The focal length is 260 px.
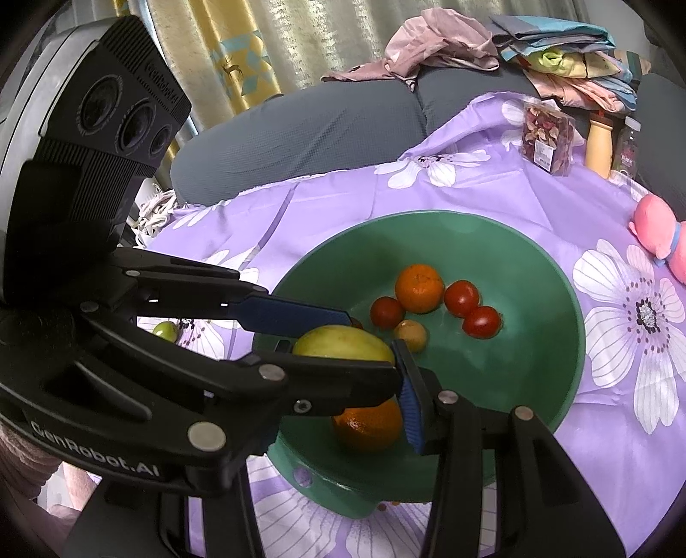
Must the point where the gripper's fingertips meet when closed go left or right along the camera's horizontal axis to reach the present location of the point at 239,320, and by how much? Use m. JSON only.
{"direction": "left", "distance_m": 0.048}

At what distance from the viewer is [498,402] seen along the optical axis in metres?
0.146

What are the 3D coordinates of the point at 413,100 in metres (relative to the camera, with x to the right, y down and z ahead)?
(0.145, -0.383, 0.449)

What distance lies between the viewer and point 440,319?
0.699 feet

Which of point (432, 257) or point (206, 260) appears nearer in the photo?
point (432, 257)

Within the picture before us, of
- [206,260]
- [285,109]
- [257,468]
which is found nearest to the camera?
[257,468]

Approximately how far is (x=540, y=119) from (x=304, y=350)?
0.516m

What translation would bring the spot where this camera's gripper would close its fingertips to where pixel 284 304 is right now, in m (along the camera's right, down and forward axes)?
(-0.028, -0.026, -0.015)

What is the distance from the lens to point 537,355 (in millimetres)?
142

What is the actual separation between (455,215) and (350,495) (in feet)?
0.656

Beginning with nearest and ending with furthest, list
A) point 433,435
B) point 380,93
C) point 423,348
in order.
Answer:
point 433,435 → point 423,348 → point 380,93

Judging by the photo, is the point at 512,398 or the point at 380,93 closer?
the point at 512,398

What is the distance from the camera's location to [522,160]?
325 millimetres

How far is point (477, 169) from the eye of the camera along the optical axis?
13.63 inches

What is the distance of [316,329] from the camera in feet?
0.358

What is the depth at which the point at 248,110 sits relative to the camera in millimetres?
577

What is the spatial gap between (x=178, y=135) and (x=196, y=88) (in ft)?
0.758

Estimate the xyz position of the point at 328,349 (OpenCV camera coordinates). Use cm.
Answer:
(-0.6, 2.6, 9.7)

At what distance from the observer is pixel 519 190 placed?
28.7 centimetres

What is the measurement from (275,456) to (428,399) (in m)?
0.081

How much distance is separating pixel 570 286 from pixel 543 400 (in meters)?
0.067

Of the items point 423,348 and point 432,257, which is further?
point 432,257

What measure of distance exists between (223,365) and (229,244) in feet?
1.325

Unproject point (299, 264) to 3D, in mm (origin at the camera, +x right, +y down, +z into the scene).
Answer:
(-35, -13, 200)

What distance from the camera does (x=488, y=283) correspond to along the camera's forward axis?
195mm

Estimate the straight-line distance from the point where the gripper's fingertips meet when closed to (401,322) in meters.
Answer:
0.083

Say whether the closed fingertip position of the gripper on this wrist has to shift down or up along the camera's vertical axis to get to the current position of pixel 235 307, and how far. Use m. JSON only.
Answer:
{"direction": "up", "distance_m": 0.025}
